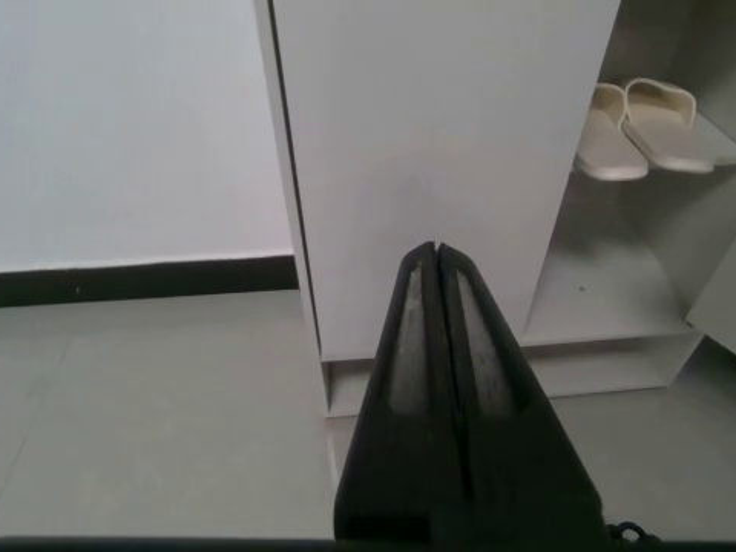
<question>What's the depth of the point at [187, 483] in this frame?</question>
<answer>Around 604 millimeters.</answer>
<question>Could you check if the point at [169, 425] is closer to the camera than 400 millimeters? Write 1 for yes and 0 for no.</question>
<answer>0</answer>
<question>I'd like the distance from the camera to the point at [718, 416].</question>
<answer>Around 644 millimeters.</answer>
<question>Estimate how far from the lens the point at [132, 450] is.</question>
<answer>Around 637 millimeters.</answer>
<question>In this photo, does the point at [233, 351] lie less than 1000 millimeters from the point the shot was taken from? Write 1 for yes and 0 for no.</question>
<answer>1</answer>
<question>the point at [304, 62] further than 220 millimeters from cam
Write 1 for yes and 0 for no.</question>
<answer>1</answer>
